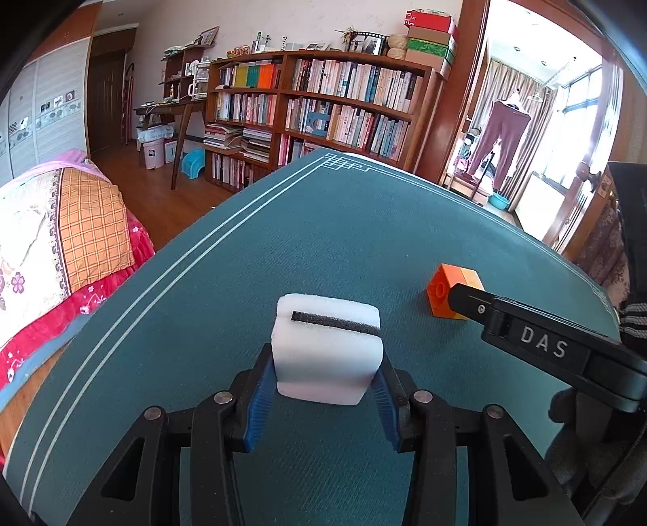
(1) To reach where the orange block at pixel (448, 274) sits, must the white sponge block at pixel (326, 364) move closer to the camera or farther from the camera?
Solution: farther
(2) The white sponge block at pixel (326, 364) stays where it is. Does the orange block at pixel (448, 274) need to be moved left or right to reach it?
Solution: left
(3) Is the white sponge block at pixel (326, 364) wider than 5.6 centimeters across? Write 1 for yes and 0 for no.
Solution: 0
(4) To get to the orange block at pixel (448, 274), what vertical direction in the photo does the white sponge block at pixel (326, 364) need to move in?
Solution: up
